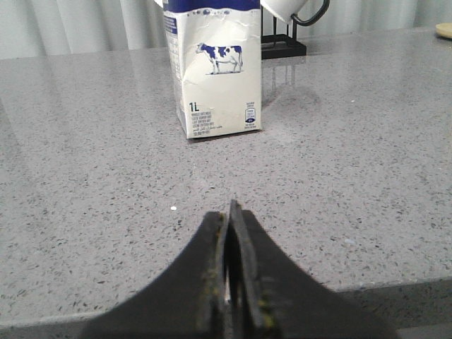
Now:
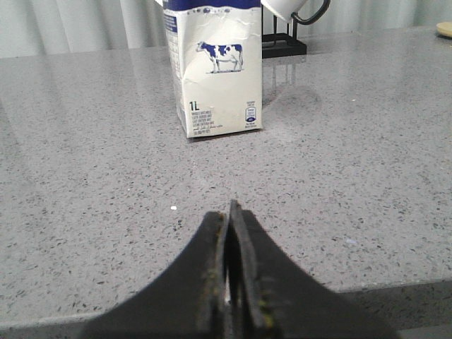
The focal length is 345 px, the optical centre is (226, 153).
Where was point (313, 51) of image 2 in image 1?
[312, 52]
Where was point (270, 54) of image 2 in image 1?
[269, 55]
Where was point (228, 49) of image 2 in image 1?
[228, 50]
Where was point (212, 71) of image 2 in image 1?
[211, 72]
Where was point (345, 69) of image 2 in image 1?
[344, 70]
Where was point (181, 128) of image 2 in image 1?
[181, 129]
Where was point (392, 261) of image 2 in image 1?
[390, 261]
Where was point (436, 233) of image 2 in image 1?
[433, 233]
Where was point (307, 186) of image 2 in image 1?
[306, 186]
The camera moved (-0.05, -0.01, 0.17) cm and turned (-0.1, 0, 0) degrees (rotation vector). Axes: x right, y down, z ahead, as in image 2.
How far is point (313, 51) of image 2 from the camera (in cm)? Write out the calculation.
Match in image 1: (312, 52)
Lens distortion: small
Corrected for the turn = (312, 52) rotated by (0.1, 0, 0) degrees = (312, 51)
Disparity in x = 312 - 313 = -1 px, too small to triangulate
Depth by eye ≈ 60.2 cm
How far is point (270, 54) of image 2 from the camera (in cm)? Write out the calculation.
Match in image 1: (269, 55)
Lens distortion: small
Corrected for the turn = (269, 55) rotated by (0.1, 0, 0) degrees = (269, 54)
Disparity in x = 269 - 270 = -1 px, too small to triangulate
Depth by eye ≈ 58.4 cm
